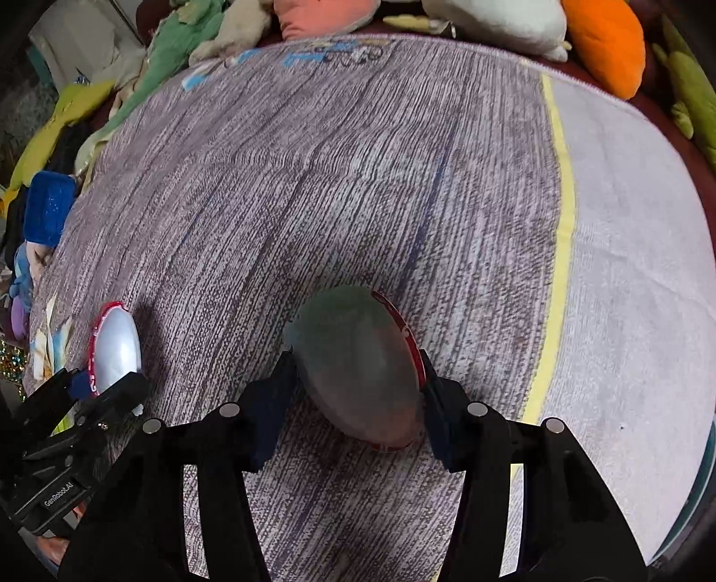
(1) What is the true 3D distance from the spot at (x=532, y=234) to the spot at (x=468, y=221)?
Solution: Around 1.6 inches.
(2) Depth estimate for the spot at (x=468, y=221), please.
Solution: Around 5.6 inches.
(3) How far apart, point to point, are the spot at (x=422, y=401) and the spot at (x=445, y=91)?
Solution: Around 9.3 inches.
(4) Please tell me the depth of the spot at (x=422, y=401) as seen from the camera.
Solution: Around 3.7 inches.
